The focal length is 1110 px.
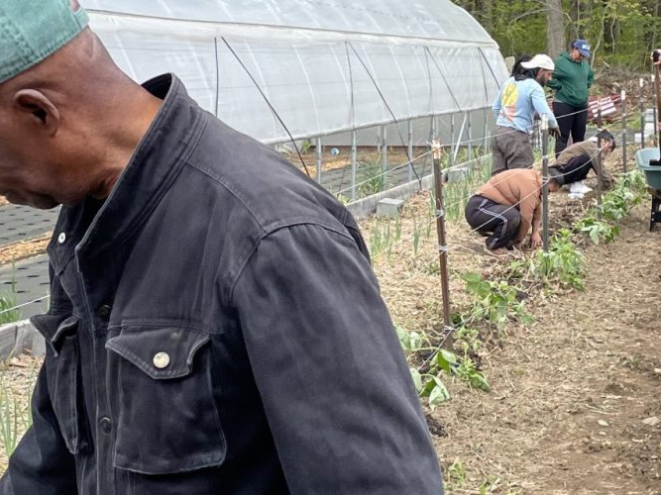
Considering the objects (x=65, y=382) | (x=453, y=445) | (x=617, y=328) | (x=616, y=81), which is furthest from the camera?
(x=616, y=81)

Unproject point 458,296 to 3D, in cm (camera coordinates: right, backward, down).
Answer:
(77, -669, 30)

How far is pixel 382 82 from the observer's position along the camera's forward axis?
11347mm

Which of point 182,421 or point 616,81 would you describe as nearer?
point 182,421

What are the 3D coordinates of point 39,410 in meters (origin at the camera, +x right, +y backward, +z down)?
(-0.42, -1.62, 0.24)

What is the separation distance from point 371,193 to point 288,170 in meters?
9.47

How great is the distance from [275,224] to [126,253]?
0.67 ft

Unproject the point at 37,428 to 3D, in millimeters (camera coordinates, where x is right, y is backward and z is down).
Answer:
(-429, -1628, 265)

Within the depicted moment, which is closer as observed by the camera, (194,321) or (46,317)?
(194,321)

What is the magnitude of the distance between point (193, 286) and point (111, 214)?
124 mm

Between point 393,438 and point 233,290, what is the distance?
22cm

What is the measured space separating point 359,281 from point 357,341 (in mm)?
69

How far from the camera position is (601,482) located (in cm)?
423

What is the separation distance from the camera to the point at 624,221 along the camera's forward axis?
9212mm

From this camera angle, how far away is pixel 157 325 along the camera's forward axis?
1.17 meters

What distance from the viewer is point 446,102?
13464mm

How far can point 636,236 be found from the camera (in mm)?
8673

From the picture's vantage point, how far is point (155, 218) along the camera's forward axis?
3.90ft

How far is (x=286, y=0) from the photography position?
1020 centimetres

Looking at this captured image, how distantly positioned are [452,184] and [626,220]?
183cm

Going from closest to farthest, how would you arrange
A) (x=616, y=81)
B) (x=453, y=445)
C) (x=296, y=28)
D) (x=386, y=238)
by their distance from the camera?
1. (x=453, y=445)
2. (x=386, y=238)
3. (x=296, y=28)
4. (x=616, y=81)

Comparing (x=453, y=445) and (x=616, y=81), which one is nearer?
(x=453, y=445)

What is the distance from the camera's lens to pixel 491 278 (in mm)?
7229
